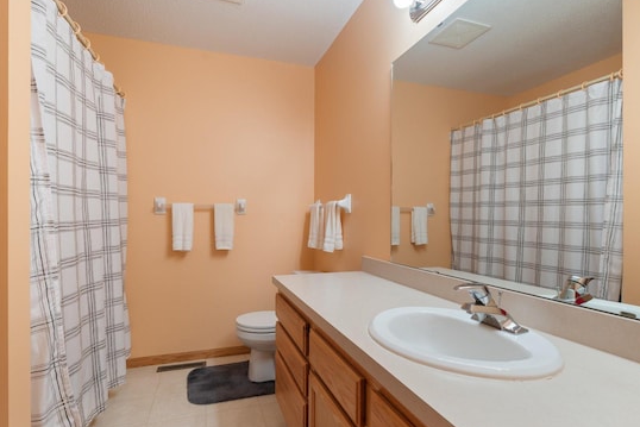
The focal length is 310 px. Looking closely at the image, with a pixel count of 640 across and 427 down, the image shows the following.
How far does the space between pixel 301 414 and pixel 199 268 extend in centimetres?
155

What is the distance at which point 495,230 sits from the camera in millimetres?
1116

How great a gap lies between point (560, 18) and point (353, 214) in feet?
4.40

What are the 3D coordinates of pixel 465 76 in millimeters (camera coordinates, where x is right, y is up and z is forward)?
(571, 537, 1246)

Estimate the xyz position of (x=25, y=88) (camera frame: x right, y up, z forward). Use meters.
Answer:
(-0.75, 0.32, 0.78)

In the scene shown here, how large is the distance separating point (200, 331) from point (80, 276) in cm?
119

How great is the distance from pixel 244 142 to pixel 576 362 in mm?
2377

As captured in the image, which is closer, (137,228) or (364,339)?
(364,339)

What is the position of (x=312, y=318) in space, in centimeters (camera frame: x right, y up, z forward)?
(-3, -37, 110)

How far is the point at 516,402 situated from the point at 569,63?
912 mm

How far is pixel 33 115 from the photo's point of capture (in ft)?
3.46

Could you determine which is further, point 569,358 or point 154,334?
point 154,334

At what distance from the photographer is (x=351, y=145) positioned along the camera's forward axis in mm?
2094

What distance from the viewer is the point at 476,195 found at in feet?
3.96

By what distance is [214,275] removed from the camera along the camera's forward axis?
2.45 metres

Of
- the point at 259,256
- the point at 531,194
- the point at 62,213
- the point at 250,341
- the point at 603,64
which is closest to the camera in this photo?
the point at 603,64

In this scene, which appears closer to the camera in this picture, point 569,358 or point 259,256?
point 569,358

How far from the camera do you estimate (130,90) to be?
226 centimetres

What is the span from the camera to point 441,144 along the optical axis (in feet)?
4.46

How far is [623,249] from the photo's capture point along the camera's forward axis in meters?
0.79

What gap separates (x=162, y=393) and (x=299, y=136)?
2123mm

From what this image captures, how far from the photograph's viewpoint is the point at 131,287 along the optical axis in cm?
224

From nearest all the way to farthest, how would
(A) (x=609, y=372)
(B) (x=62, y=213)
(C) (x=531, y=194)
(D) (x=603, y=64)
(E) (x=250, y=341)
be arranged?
(A) (x=609, y=372) < (D) (x=603, y=64) < (C) (x=531, y=194) < (B) (x=62, y=213) < (E) (x=250, y=341)
